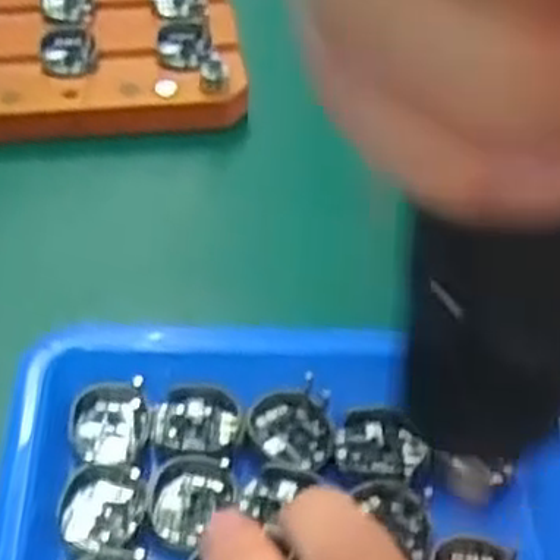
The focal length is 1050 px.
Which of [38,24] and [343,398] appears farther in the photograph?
[38,24]

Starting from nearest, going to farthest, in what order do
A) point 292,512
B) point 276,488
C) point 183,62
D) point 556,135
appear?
point 556,135 → point 292,512 → point 276,488 → point 183,62

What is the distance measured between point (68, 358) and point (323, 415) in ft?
0.27

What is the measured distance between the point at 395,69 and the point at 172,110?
0.980ft

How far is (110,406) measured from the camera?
33.2 cm

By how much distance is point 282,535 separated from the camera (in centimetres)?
24.8

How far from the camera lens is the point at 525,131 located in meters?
0.14

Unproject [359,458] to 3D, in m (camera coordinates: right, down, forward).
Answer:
(0.024, 0.055, 0.323)

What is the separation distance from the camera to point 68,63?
44.5 centimetres

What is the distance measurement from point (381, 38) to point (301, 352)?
0.20m

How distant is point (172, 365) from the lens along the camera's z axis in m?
0.33

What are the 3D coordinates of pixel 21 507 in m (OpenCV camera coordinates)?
(-0.078, 0.069, 0.309)

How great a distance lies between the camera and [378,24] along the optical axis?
14.5 cm

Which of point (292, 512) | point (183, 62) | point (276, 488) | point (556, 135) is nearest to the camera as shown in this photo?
point (556, 135)

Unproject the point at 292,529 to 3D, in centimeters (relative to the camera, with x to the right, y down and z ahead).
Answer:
(0.3, 6.0, 25.0)

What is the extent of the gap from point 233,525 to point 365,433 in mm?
86

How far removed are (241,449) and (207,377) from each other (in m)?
0.03

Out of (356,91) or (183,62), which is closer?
(356,91)

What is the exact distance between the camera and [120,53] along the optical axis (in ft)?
1.51

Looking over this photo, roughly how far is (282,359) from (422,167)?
0.612 feet

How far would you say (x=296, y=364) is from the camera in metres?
0.33

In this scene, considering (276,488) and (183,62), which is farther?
(183,62)

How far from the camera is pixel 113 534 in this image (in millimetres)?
298
